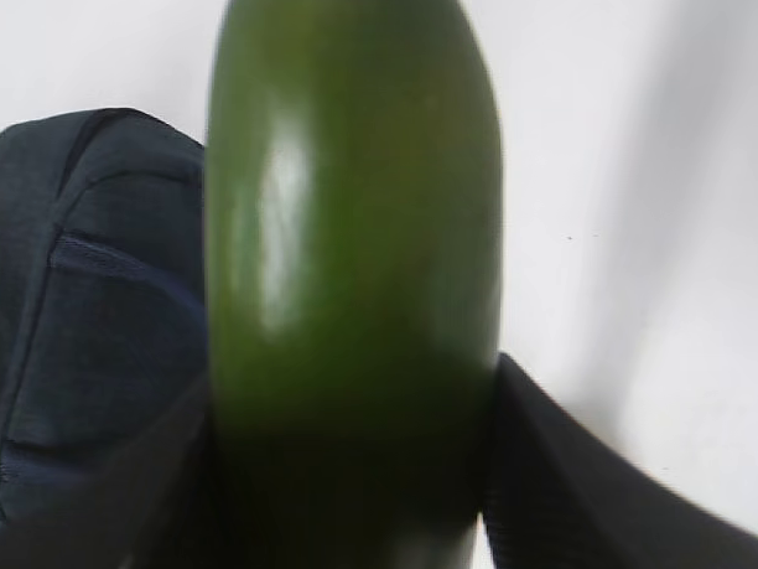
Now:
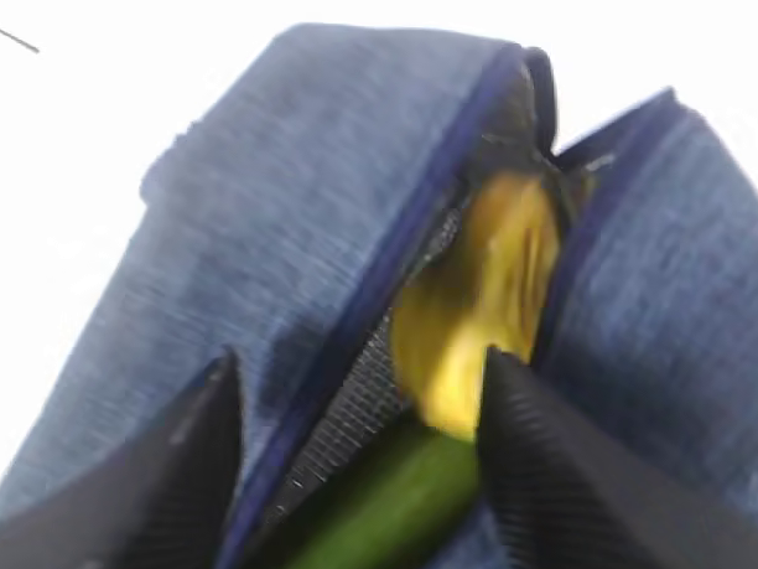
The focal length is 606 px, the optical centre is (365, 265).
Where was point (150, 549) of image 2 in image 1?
on the gripper
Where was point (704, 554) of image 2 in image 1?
on the gripper
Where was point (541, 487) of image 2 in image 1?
on the gripper
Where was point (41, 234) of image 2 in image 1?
out of view
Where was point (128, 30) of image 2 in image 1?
out of view
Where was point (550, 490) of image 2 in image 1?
on the gripper
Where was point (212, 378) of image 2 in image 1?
on the gripper
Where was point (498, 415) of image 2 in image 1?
on the gripper
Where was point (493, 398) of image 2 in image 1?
on the gripper
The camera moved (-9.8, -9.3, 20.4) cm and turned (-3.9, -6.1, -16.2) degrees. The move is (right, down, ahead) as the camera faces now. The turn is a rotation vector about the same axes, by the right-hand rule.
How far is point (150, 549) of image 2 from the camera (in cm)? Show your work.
Same point in image 1: it moves with the camera, so can't triangulate
Depth ≈ 7.1 cm
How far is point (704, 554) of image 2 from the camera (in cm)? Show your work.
Same point in image 1: it moves with the camera, so can't triangulate
Depth ≈ 6.0 cm
